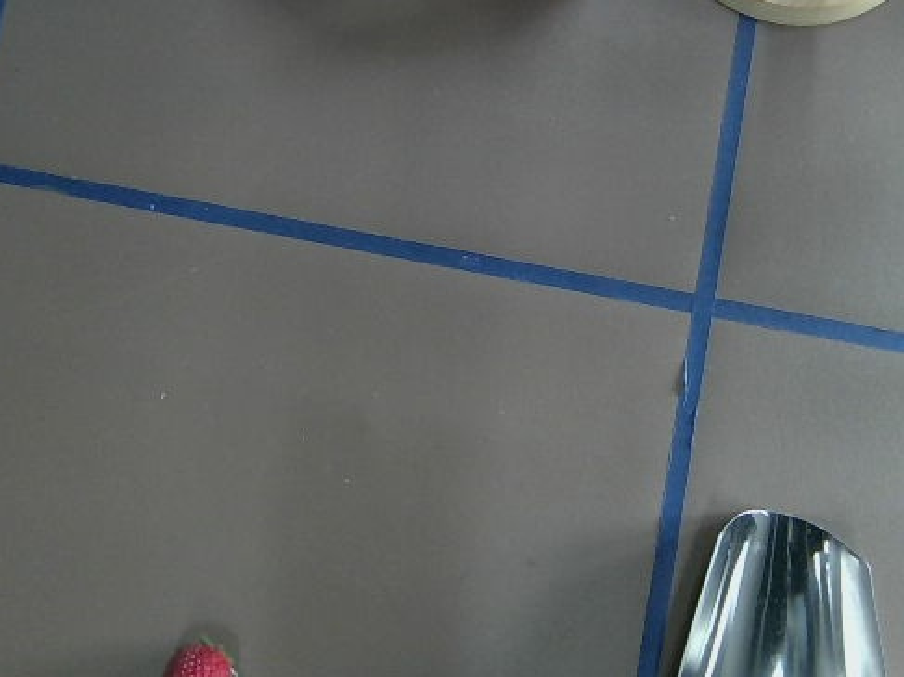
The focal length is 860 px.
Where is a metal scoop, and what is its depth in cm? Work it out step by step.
Location: (784, 611)
Endpoints: (700, 595), (873, 595)
Span in the image = 873 - 700 = 173 px
Physical span ≈ 8.0 cm
Depth = focal length · physical span / span in the image = 860 · 8.0 / 173 = 39.8 cm
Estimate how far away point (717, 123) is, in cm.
44.8
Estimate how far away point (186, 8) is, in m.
0.464
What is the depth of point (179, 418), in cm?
42.3
